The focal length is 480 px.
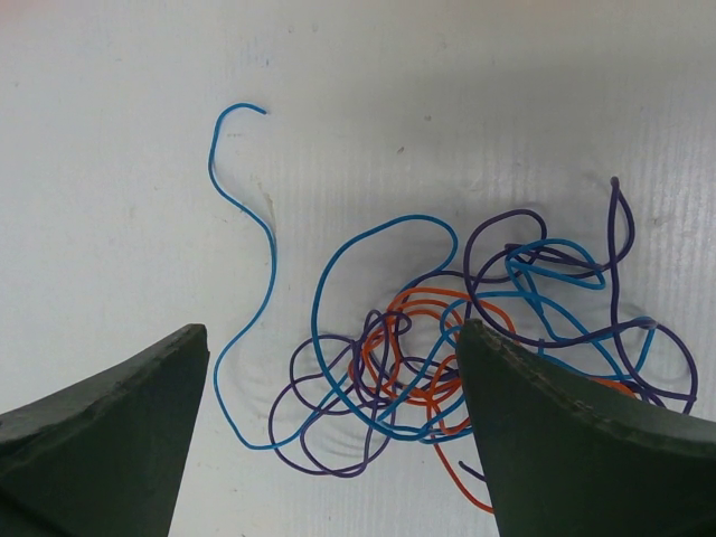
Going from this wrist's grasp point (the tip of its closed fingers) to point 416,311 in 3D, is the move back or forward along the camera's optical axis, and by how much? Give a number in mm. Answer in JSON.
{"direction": "forward", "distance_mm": 68}

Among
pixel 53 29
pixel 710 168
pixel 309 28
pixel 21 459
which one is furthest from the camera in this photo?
pixel 53 29

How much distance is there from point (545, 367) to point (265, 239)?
166 mm

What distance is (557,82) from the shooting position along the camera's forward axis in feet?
0.601

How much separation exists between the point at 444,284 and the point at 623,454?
5.74 inches

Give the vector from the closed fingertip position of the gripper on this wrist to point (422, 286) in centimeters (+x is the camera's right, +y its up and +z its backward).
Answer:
(3.8, 0.9, -6.5)

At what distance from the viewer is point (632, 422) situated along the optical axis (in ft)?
0.241

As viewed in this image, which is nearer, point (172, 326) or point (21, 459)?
point (21, 459)

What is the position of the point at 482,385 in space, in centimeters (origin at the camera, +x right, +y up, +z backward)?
(3.2, -3.0, -12.6)

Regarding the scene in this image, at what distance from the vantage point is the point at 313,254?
0.232m

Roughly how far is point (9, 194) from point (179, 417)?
28.5cm

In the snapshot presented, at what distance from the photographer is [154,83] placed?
0.824ft

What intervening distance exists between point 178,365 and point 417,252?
12.2 cm

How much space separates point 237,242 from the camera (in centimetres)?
24.8

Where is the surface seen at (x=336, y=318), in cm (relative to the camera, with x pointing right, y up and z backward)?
(-1.2, -2.4, -23.3)

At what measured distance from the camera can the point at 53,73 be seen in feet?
0.914

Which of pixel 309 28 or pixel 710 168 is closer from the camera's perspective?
pixel 710 168

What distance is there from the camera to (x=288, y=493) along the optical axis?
0.862 ft

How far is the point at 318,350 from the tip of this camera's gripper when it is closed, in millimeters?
94

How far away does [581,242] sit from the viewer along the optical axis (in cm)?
18.9

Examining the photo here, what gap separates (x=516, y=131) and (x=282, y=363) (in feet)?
0.509

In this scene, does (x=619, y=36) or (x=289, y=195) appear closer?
(x=619, y=36)

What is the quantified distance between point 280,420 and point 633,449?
215 millimetres

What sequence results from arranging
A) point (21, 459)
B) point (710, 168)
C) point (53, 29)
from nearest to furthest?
point (21, 459) < point (710, 168) < point (53, 29)

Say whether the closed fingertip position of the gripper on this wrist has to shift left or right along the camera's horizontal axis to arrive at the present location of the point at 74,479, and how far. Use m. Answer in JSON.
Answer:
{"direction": "left", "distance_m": 0.033}

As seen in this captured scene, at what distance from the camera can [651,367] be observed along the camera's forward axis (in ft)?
0.614

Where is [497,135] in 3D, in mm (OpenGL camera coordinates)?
(54, 53, -194)
